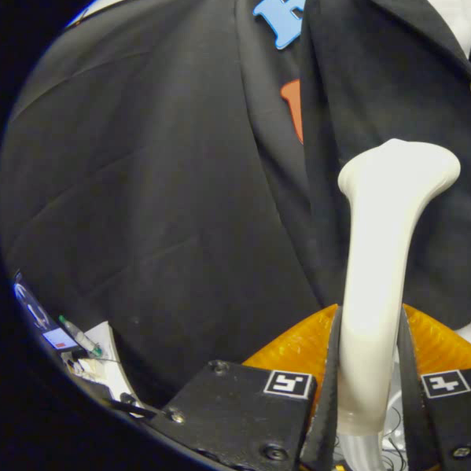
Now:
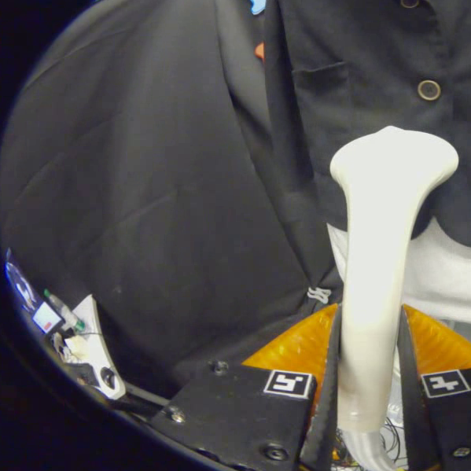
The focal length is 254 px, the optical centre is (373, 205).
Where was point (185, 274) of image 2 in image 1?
[207, 311]
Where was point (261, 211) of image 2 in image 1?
[284, 256]
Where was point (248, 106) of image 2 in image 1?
[275, 155]
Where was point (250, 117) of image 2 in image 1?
[278, 168]
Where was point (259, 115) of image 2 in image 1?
[289, 168]
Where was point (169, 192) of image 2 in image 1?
[194, 235]
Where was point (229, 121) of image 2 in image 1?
[254, 168]
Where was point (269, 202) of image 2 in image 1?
[291, 248]
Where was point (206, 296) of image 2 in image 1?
[226, 332]
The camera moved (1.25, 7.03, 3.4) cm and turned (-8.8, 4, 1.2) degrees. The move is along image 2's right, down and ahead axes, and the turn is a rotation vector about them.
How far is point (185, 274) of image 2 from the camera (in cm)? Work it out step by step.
Match in image 1: (207, 311)
Lens distortion: too large to triangulate
Depth ≈ 64.1 cm
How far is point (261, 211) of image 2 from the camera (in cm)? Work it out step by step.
Match in image 1: (284, 256)
Lens distortion: too large to triangulate
Depth ≈ 90.2 cm
